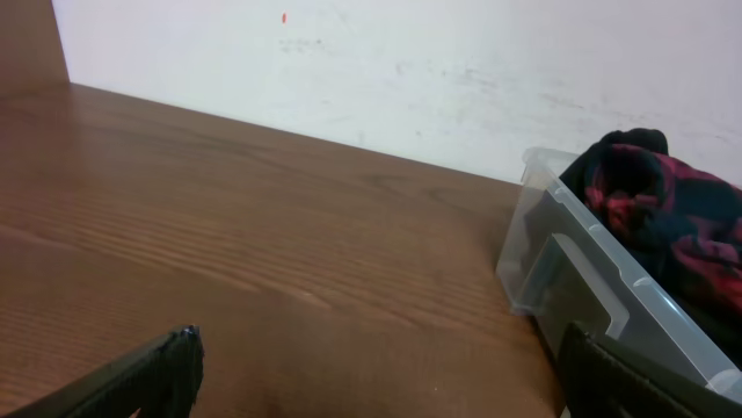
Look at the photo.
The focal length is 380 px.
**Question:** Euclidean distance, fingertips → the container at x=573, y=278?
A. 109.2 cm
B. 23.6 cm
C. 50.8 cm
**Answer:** B. 23.6 cm

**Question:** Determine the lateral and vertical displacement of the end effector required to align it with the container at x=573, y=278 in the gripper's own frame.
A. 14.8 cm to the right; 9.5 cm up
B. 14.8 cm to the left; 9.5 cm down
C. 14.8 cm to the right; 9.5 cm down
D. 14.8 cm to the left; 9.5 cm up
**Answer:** C. 14.8 cm to the right; 9.5 cm down

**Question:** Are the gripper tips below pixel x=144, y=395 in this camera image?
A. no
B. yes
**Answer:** A. no

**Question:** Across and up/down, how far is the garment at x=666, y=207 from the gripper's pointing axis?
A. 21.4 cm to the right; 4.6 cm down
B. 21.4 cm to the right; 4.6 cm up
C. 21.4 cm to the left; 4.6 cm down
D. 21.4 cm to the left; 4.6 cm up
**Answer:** A. 21.4 cm to the right; 4.6 cm down

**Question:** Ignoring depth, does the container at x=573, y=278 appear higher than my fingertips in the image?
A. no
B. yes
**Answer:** B. yes

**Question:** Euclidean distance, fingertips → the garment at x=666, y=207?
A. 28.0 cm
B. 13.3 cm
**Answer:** A. 28.0 cm

